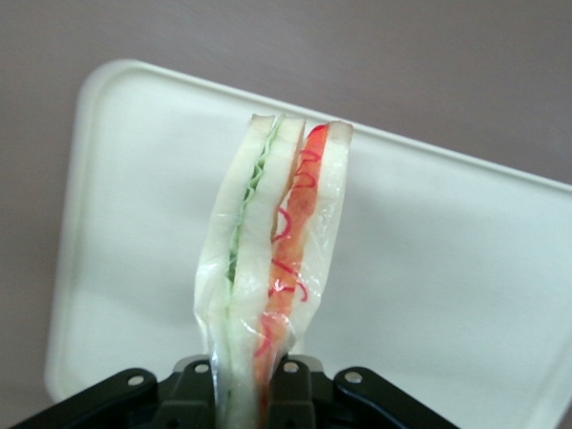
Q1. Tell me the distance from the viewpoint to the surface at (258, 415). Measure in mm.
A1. Depth: 108 millimetres.

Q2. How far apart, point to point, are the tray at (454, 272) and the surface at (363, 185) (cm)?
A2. approx 9.0 centimetres

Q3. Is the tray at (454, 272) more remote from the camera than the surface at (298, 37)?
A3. Yes

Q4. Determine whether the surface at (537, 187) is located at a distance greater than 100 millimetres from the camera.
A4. Yes

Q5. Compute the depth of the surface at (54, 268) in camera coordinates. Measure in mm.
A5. Close to 265 millimetres.

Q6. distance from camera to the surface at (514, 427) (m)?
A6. Somewhere near 0.288 metres.

